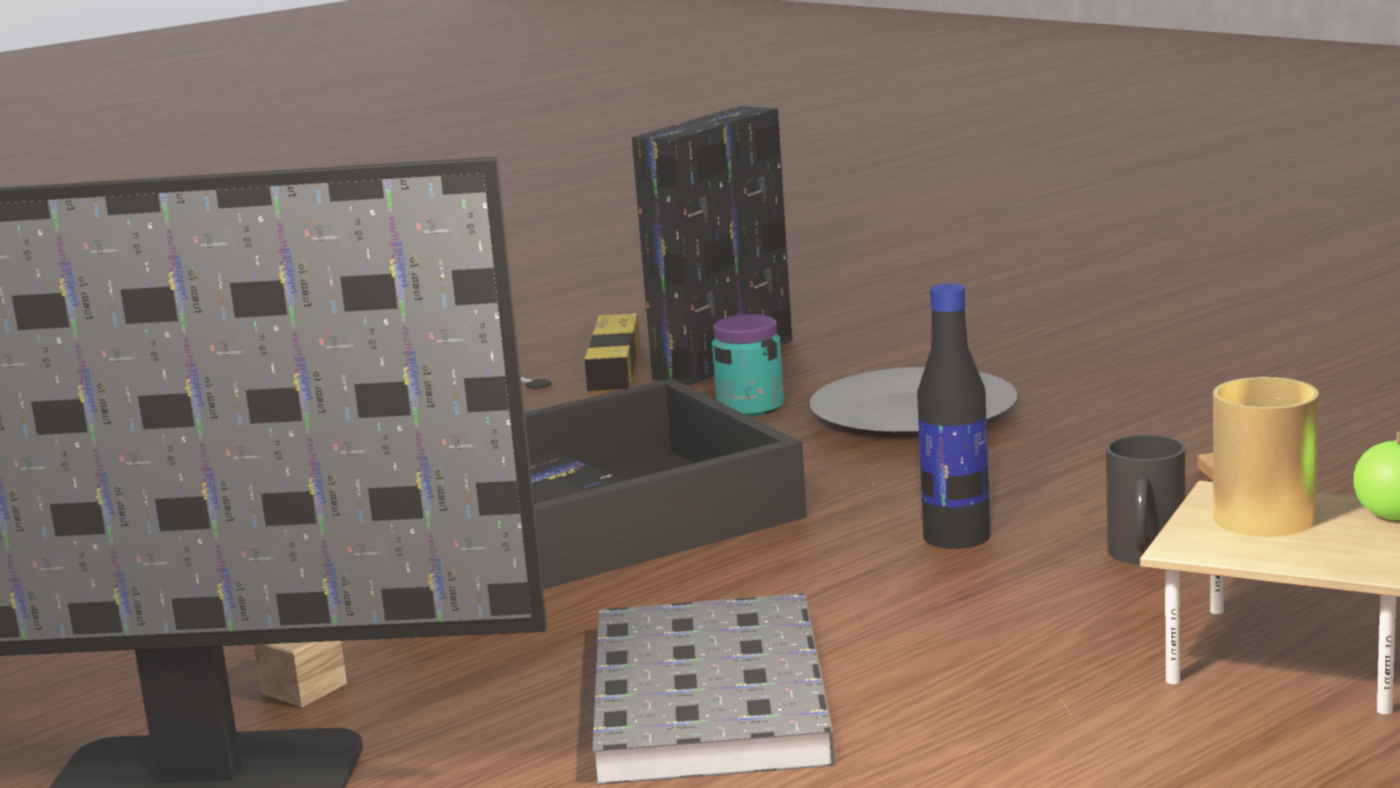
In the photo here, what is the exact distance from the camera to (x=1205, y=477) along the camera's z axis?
192.5cm

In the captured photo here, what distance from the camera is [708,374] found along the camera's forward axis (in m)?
2.344

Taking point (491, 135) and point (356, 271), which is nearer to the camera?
point (356, 271)

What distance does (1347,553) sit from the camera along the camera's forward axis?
4.814 ft

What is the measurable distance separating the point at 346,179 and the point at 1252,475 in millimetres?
690

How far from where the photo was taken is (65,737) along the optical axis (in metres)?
1.573

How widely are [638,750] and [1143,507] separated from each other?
0.508 m

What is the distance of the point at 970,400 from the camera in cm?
176.3

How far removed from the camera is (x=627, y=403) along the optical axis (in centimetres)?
206.5

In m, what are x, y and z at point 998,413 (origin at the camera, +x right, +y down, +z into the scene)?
(0.307, 0.020, 2.092)

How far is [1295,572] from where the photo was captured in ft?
4.731

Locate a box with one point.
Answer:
[710,233]

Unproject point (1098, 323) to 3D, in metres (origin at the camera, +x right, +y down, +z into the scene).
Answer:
(0.478, -0.085, 2.440)

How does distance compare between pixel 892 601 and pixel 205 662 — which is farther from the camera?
pixel 892 601

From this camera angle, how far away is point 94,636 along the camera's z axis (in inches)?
56.03

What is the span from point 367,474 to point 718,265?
3.310ft

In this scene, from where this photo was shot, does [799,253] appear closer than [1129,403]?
No

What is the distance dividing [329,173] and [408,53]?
4.023m
